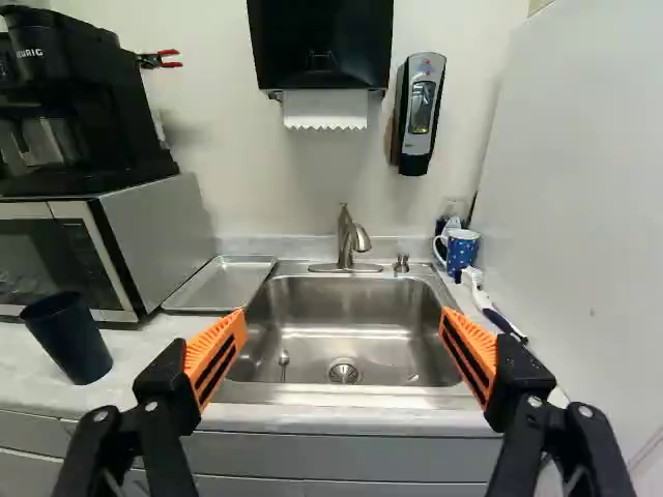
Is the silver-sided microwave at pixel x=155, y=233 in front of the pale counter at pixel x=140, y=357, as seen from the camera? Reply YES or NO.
NO
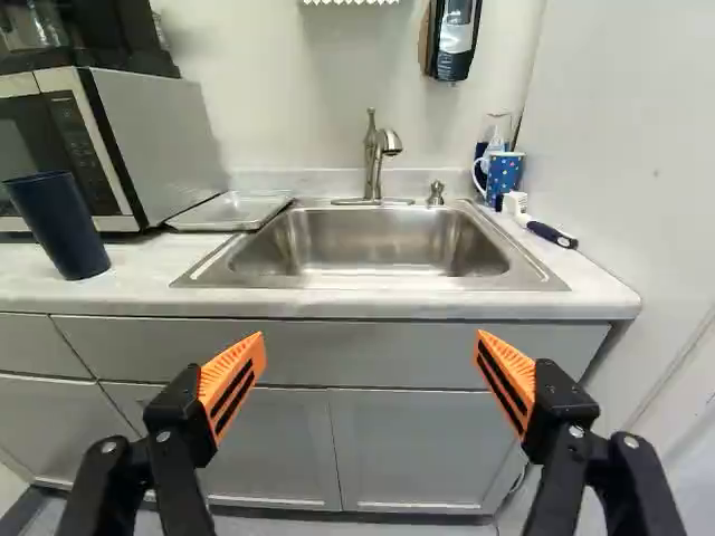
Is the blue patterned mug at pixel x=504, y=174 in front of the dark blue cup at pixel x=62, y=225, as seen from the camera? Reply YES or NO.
NO
